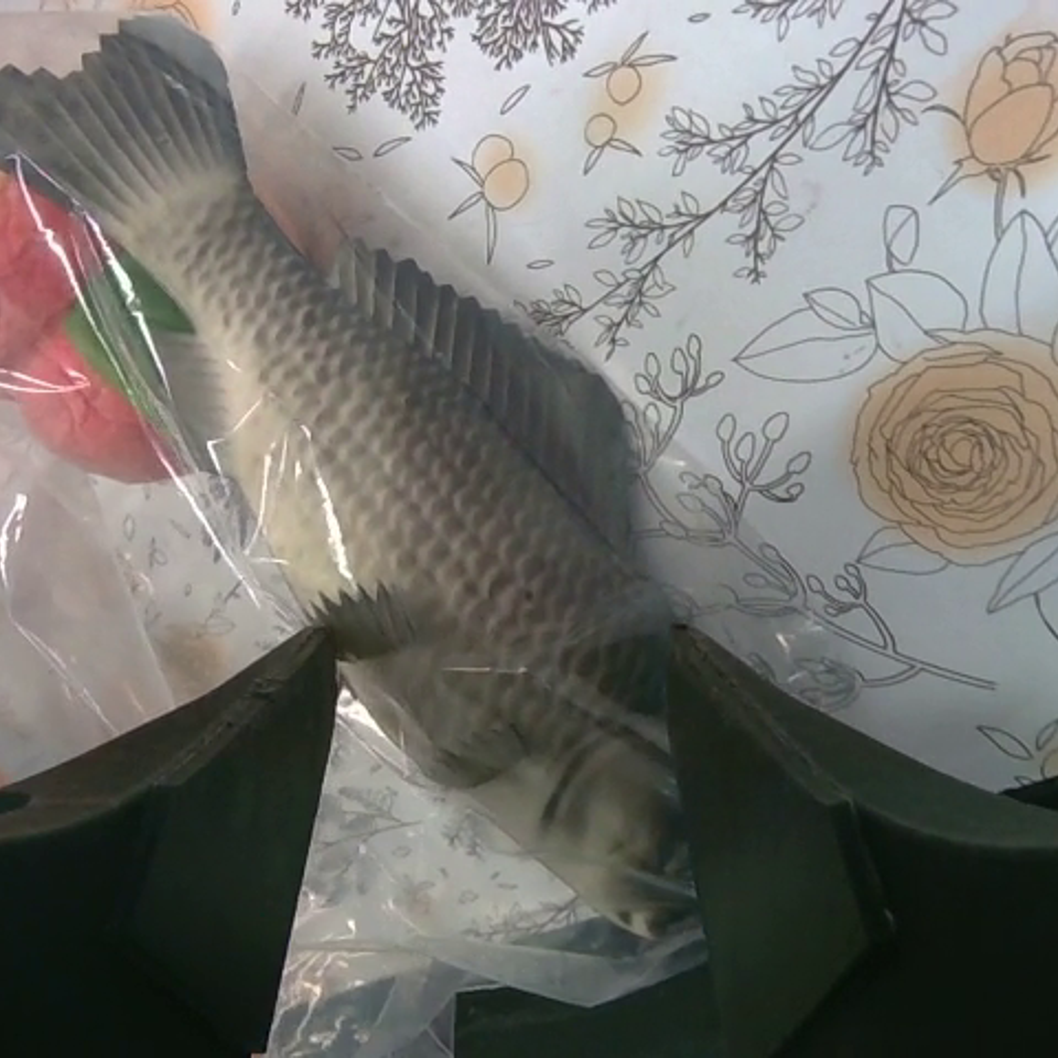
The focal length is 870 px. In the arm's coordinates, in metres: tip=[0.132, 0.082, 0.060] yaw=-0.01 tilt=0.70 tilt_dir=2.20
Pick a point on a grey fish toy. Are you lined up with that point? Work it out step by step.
Grey fish toy: at (426, 463)
Going straight down, the gripper lands at: (499, 649)
Offset right in the picture ≈ -0.014 m
Offset up in the picture ≈ 0.031 m
Picture right, in the arm's axes = (cos(yaw), sin(yaw)) = (cos(-0.01), sin(-0.01)) = (1.000, -0.010)
Picture up, in the arm's axes = (-sin(yaw), cos(yaw)) = (0.010, 1.000)
Move = offset right × picture right + offset up × picture up = -0.014 × (1.000, -0.010) + 0.031 × (0.010, 1.000) = (-0.014, 0.031) m
Goal = tip + move = (0.132, 0.082) + (-0.014, 0.031) = (0.118, 0.113) m
Distance to move = √((-0.014)² + 0.031²) = 0.034 m
Lined up (within 0.02 m)? 0.034 ≥ 0.02, so no
